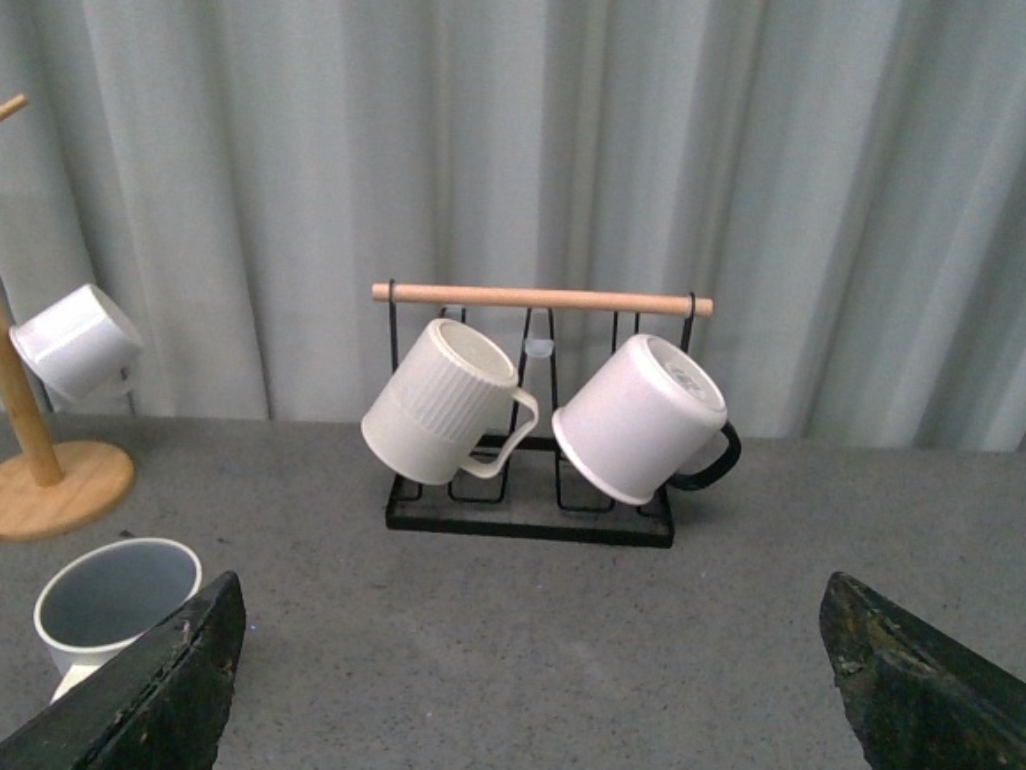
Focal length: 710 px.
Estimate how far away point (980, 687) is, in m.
0.074
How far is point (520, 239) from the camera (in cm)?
60.5
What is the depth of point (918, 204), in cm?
59.5
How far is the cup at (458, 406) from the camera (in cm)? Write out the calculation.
Physical span ≈ 11.3 cm
Edges: (409, 477), (499, 350)
Span in the image = √((499 - 409)² + (477 - 350)²) = 156 px
Distance from the camera = focal length · physical span / span in the image = 710 · 11.3 / 156 = 51.4 cm
